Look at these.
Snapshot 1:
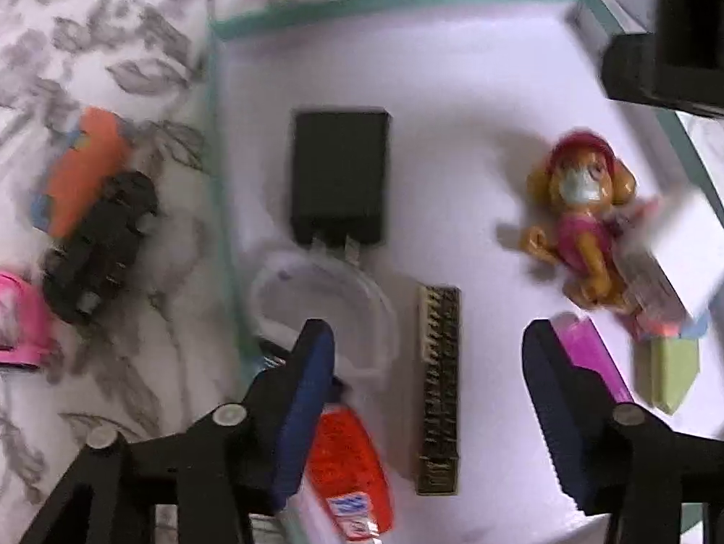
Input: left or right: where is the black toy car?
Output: Left
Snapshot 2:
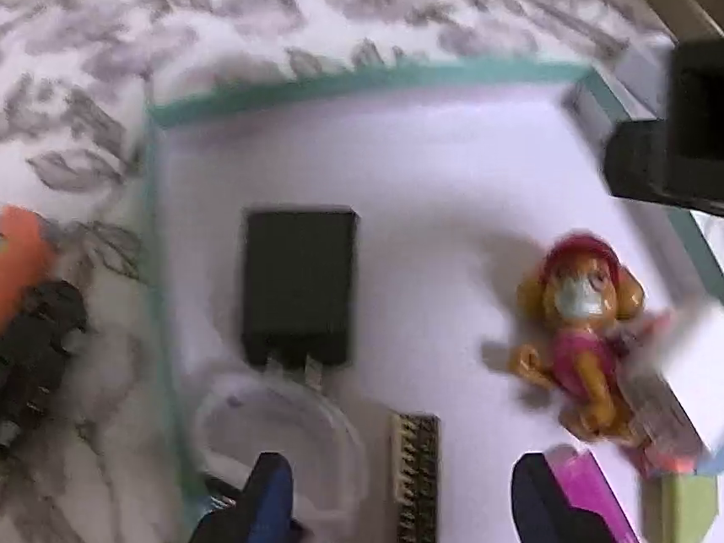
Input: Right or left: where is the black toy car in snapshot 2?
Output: Left
